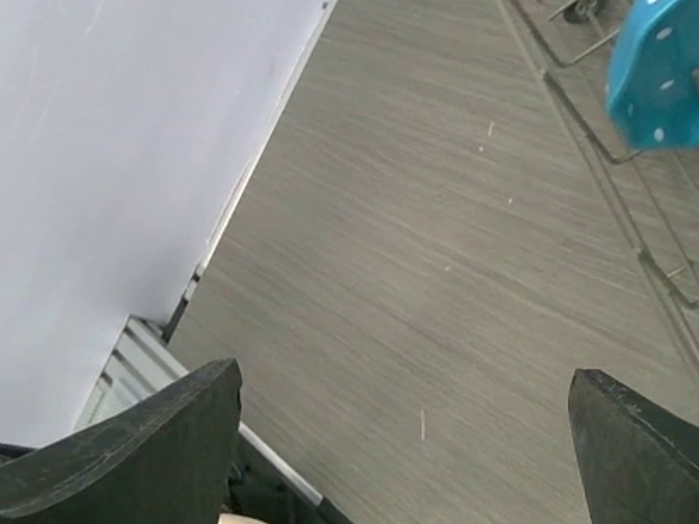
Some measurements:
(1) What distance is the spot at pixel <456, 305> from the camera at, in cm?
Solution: Around 51.6 centimetres.
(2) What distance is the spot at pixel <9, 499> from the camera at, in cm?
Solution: Around 7.5 centimetres.
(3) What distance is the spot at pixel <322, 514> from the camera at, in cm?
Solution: Around 54.2 centimetres.
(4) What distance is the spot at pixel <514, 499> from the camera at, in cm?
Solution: Around 44.8 centimetres.
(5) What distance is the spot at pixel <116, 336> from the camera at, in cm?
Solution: Around 77.2 centimetres.
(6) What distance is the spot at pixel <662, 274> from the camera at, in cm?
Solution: Around 41.6 centimetres.
